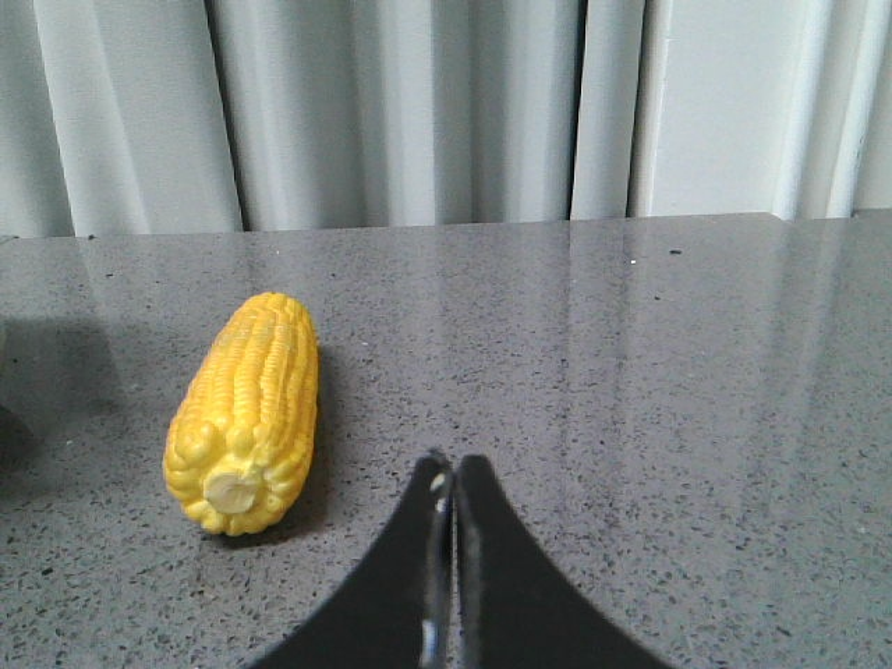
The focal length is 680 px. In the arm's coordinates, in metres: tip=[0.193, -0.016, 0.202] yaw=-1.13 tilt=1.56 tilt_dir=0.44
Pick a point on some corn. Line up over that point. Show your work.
Corn: pixel (244, 410)
Where the gripper would land: below the image
Offset right in the image ≈ -0.072 m
Offset up in the image ≈ 0.109 m
Image right, in the arm's axes = (cos(yaw), sin(yaw)) = (cos(-1.13), sin(-1.13)) = (0.427, -0.904)
Image up, in the arm's axes = (-sin(yaw), cos(yaw)) = (0.904, 0.427)
Move = offset right × image right + offset up × image up = -0.072 × (0.427, -0.904) + 0.109 × (0.904, 0.427) = (0.068, 0.112) m
Goal = tip + move = (0.193, -0.016) + (0.068, 0.112) = (0.261, 0.096) m
Length of the move = √(0.068² + 0.112²) = 0.131 m
Lined up already (within 0.02 m)? 0.131 ≥ 0.02, so no
